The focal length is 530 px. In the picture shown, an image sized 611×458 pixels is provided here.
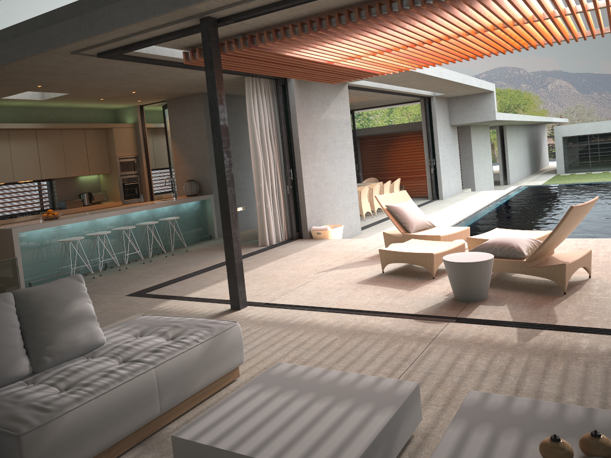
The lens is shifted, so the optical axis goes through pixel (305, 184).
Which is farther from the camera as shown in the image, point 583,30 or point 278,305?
point 583,30

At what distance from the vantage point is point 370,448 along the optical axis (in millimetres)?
2234

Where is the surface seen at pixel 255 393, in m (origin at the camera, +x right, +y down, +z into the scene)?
(-0.27, 1.12, 2.84)

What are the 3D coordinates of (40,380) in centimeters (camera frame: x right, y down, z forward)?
(-148, 110, 296)

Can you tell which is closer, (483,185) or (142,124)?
(142,124)

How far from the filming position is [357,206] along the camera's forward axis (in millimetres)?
11388

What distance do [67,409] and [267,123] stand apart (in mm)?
7109

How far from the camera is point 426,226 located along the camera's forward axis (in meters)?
7.63

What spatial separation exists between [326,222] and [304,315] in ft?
17.2

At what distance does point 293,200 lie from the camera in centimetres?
965

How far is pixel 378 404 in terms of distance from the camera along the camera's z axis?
257cm

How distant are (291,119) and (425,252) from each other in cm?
436

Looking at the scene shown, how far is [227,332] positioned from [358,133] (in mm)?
16411

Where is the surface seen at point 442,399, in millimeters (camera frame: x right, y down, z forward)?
(798, 1254, 3071)

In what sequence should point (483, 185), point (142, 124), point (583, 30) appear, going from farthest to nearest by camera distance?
point (483, 185) > point (142, 124) > point (583, 30)

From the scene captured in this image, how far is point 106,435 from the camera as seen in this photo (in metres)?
2.68

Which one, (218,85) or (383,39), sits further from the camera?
(383,39)

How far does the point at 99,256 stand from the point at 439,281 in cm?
506

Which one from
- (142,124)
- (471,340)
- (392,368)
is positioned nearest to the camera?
(392,368)

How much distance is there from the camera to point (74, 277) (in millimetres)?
3443

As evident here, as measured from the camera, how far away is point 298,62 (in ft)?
23.6

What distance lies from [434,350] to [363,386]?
1.21 meters

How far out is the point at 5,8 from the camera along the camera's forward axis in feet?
23.4
